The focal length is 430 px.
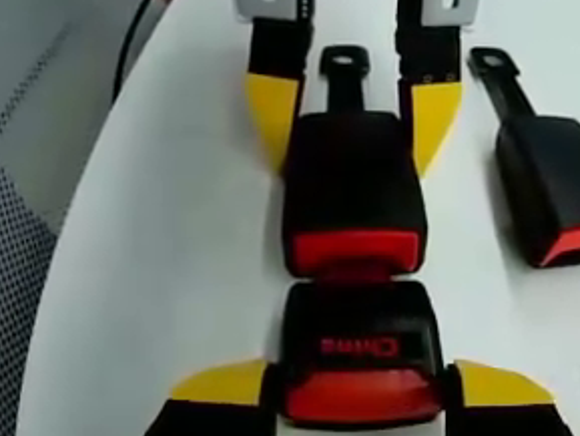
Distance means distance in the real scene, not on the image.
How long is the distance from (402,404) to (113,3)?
0.301 meters

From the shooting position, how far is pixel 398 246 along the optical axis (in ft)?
0.466

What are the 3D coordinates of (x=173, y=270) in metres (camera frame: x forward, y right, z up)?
(0.171, -0.048, -0.022)

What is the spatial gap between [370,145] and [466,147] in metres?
0.065

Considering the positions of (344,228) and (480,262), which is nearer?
(344,228)

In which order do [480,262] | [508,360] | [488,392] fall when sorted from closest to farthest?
1. [488,392]
2. [508,360]
3. [480,262]

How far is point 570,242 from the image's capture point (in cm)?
13.8

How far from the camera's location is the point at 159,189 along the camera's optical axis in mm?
195

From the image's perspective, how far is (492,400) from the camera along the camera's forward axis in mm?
83

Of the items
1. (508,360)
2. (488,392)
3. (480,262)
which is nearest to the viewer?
(488,392)

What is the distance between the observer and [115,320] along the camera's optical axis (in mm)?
159

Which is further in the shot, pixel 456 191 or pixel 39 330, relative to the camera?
pixel 456 191

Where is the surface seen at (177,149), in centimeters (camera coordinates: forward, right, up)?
(20.9, -5.7, 3.3)

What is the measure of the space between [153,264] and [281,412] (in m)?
0.086

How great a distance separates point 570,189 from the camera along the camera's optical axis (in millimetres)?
140

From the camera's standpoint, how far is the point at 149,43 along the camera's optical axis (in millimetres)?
273

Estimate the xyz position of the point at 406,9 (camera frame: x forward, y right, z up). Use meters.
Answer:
(0.149, 0.045, 0.082)

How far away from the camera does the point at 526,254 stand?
0.156 meters

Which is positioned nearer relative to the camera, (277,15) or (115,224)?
(277,15)

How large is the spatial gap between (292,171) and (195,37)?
16.9 centimetres

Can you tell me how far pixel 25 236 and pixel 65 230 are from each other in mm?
101

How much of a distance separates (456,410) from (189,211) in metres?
0.138

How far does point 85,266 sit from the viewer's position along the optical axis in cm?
17.3
